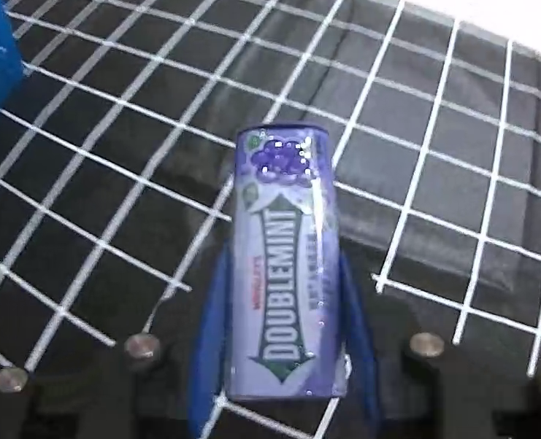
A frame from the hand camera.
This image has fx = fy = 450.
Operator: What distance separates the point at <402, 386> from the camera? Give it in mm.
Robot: Estimated at 77 millimetres.
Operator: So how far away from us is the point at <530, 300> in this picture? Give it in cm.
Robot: Its depth is about 23.2 centimetres.
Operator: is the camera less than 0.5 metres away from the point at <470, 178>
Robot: yes
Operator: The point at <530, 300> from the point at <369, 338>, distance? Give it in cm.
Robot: Somewhere around 19.6 centimetres.
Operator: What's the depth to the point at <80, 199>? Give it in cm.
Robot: Estimated at 26.6 centimetres.
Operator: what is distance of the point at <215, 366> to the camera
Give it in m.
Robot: 0.096 metres.
